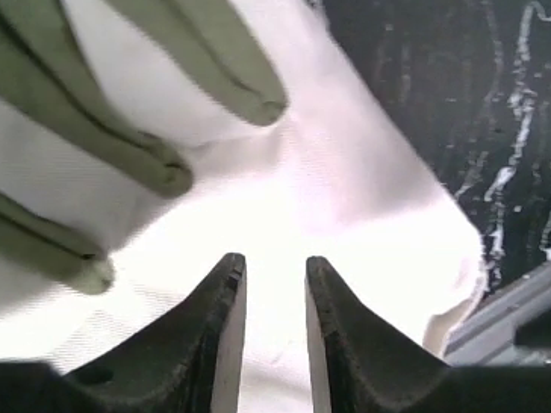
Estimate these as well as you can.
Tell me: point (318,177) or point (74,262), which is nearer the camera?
point (74,262)
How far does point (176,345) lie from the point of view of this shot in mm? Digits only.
88
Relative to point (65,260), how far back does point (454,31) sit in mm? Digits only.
97
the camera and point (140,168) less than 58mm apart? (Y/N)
N
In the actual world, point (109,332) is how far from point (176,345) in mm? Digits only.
83
